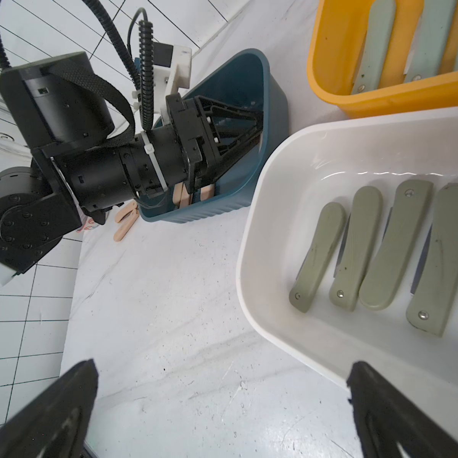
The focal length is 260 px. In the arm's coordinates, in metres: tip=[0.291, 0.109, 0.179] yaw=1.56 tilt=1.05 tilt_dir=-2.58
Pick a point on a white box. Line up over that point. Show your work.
White box: at (251, 254)
Going straight down, the gripper lands at: (358, 353)
Offset right in the picture ≈ -0.066 m
Offset up in the picture ≈ 0.077 m
Picture right, in the arm's axes = (cos(yaw), sin(yaw)) = (cos(1.56), sin(1.56)) = (0.011, 1.000)
Picture up, in the arm's axes = (-sin(yaw), cos(yaw)) = (-1.000, 0.011)
Move = offset right × picture right + offset up × picture up = -0.066 × (0.011, 1.000) + 0.077 × (-1.000, 0.011) = (-0.078, -0.065) m
New position = tip + move = (0.291, 0.109) + (-0.078, -0.065) = (0.213, 0.044) m
Distance to move = √((-0.078)² + (-0.065)²) = 0.102 m
Lined up already (within 0.02 m)? 0.102 ≥ 0.02, so no
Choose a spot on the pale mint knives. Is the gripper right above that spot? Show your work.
Pale mint knives: at (429, 43)
Going straight down, the gripper lands at: (358, 353)
Offset right in the picture ≈ 0.094 m
Offset up in the picture ≈ 0.220 m
Picture right, in the arm's axes = (cos(yaw), sin(yaw)) = (cos(1.56), sin(1.56)) = (0.011, 1.000)
Picture up, in the arm's axes = (-sin(yaw), cos(yaw)) = (-1.000, 0.011)
Move = offset right × picture right + offset up × picture up = 0.094 × (0.011, 1.000) + 0.220 × (-1.000, 0.011) = (-0.219, 0.096) m
New position = tip + move = (0.291, 0.109) + (-0.219, 0.096) = (0.072, 0.205) m
Distance to move = √((-0.219)² + 0.096²) = 0.239 m
Lined up (within 0.02 m)? 0.239 ≥ 0.02, so no
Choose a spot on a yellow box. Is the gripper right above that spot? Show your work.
Yellow box: at (325, 71)
Going straight down, the gripper lands at: (358, 353)
Offset right in the picture ≈ 0.023 m (measured parallel to the ground, though from here the point appears left of the landing spot)
Offset up in the picture ≈ 0.219 m
Picture right, in the arm's axes = (cos(yaw), sin(yaw)) = (cos(1.56), sin(1.56)) = (0.011, 1.000)
Picture up, in the arm's axes = (-sin(yaw), cos(yaw)) = (-1.000, 0.011)
Move = offset right × picture right + offset up × picture up = 0.023 × (0.011, 1.000) + 0.219 × (-1.000, 0.011) = (-0.219, 0.025) m
New position = tip + move = (0.291, 0.109) + (-0.219, 0.025) = (0.072, 0.134) m
Distance to move = √((-0.219)² + 0.025²) = 0.220 m
Lined up (within 0.02 m)? 0.220 ≥ 0.02, so no
